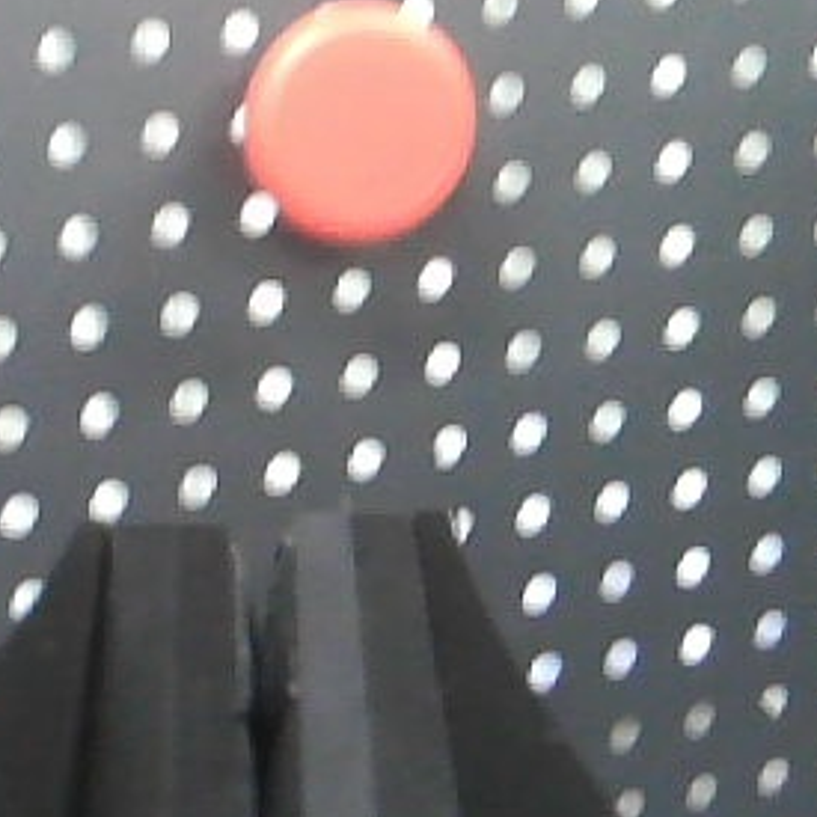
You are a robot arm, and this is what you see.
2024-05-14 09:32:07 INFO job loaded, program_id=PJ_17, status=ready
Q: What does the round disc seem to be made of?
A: Probably smooth plastic
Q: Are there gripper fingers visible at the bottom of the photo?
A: Yes, dark gripper fingers are visible at the bottom.
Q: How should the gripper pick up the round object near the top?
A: Open the fingers, centre them over the disc, and close gently on opposite sides of its rim.
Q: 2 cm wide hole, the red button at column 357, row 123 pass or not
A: No
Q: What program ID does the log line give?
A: The log line gives the program ID as PJ_17.
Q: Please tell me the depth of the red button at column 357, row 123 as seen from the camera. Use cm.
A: 24.4
